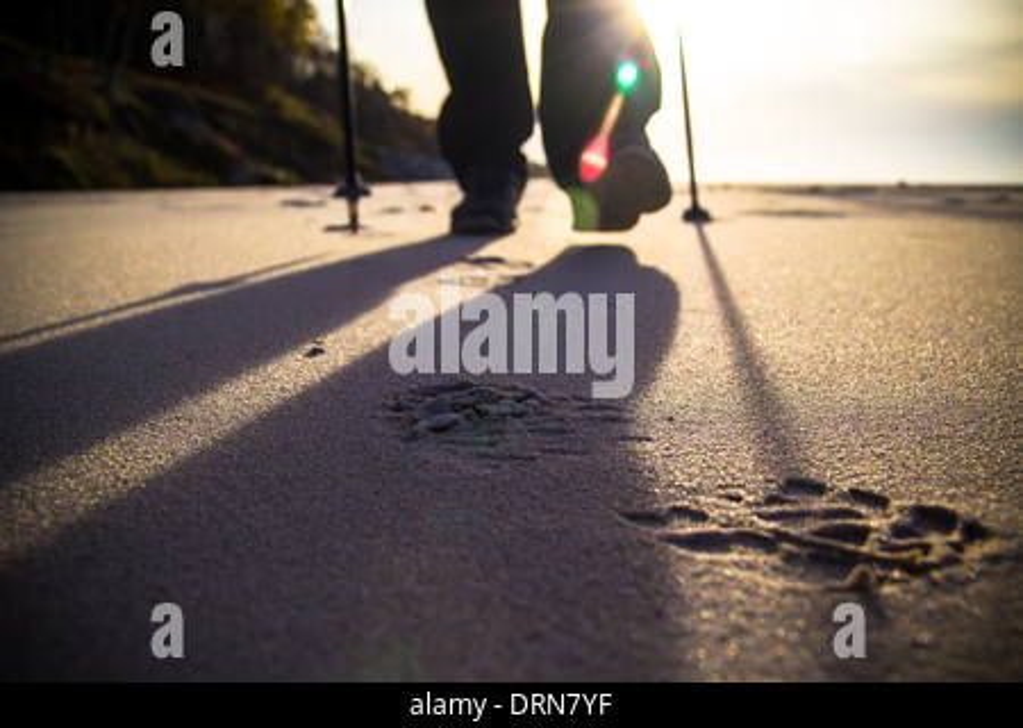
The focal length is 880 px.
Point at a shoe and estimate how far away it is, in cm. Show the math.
Pixel: (621, 187)
Endpoints: (578, 230), (655, 155)
Size in pixels = √((655 - 578)² + (230 - 155)²) = 107 px
True size ≈ 12.8 cm
Depth = focal length × true size / size in pixels = 880 × 12.8 / 107 = 105.3 cm
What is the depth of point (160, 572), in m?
0.379
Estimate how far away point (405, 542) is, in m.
0.395
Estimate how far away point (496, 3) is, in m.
1.170
